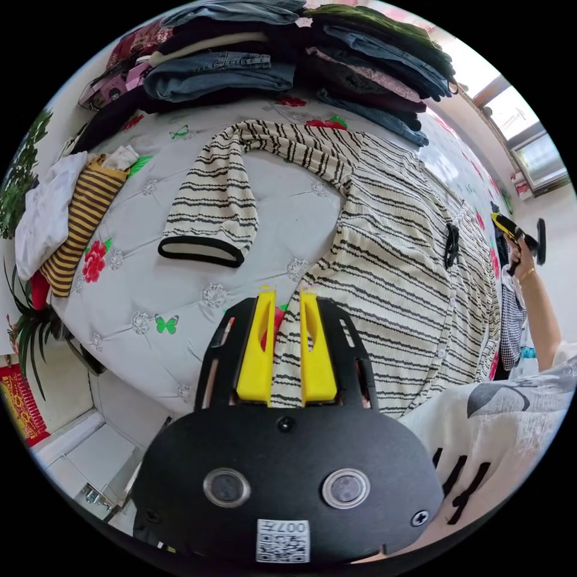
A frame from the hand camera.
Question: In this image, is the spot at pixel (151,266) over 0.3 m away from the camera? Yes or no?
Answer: No.

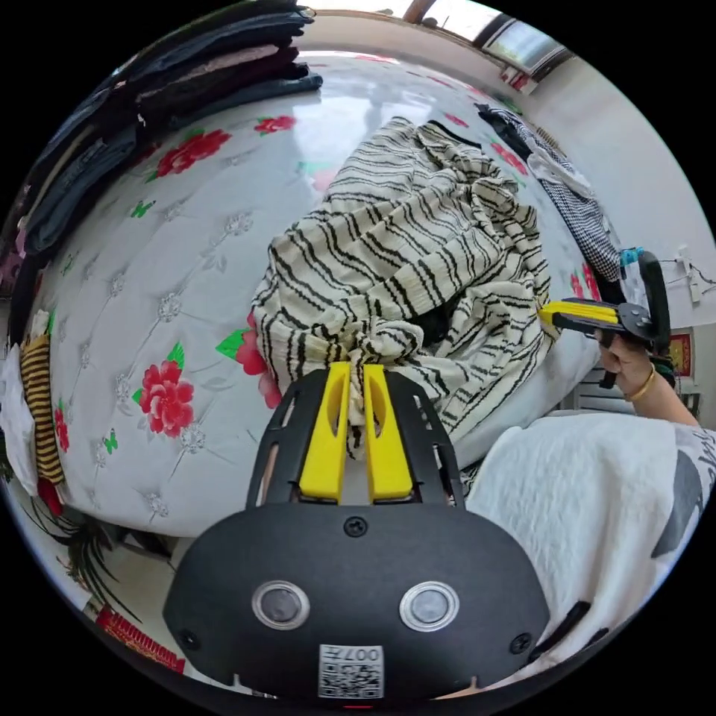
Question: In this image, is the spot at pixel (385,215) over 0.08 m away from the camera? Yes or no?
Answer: Yes.

